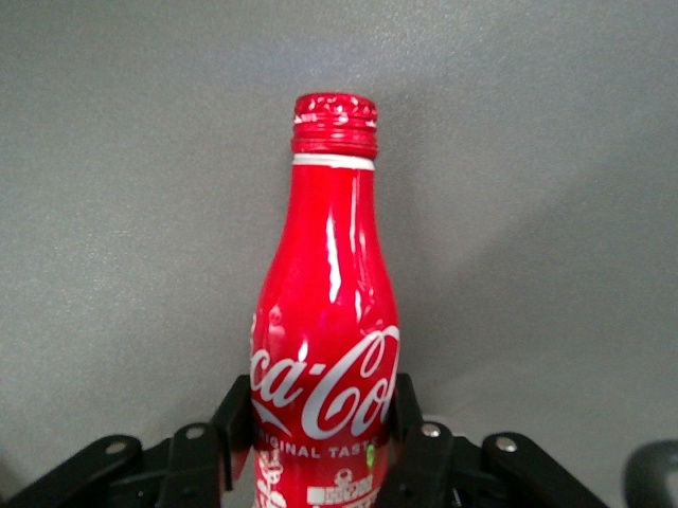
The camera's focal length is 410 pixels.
(1) Pixel (11,231): more than 90 millimeters from the lens or not?
Solution: yep
(2) Okay, pixel (638,358) versus the coke bottle located at (323,307): which one's closer to the camera?
Solution: the coke bottle located at (323,307)
(3) How far does pixel (173,330) lie from the point of view of this shot, in mm? A rough figure will do.
Solution: roughly 167 millimeters
